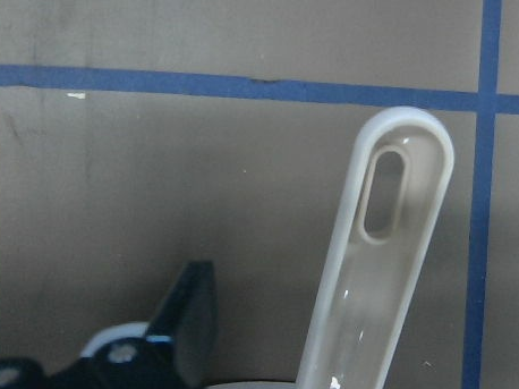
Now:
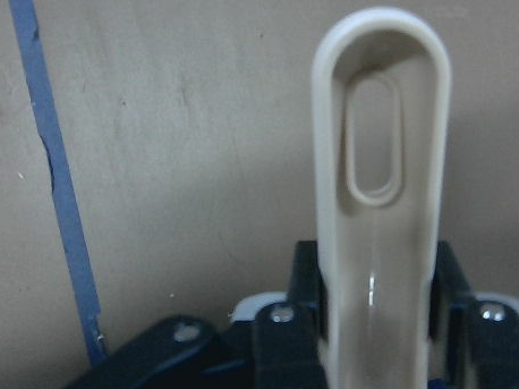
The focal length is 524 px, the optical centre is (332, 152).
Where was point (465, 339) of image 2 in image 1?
on the gripper
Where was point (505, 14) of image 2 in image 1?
[419, 281]
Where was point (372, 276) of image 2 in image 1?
out of view
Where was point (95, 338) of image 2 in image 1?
out of view
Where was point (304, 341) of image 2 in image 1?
on the gripper
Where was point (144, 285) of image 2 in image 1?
out of view
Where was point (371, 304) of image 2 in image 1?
out of view
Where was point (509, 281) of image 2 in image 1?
out of view
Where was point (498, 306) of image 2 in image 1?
on the gripper
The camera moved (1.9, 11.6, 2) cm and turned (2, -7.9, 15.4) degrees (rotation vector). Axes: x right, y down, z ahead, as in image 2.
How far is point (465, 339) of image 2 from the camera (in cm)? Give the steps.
In image 1: it moves with the camera, so can't triangulate
Depth ≈ 10.4 cm
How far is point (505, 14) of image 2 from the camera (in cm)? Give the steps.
In image 1: (419, 281)
Lens distortion: small
With the camera's turn undone = (419, 281) rotated by (-2, 7.9, -15.4) degrees = (531, 267)
Parallax in y = 267 - 14 = 253 px
Pixels from centre = 267 - 152 = 115 px
Depth = (focal length · move down - pixels from centre · move ahead) / parallax = (524 · 11.6 - 115 · 2) / 253 = (6078.4 - 230) / 253 = 5848.4 / 253 = 23.1 cm
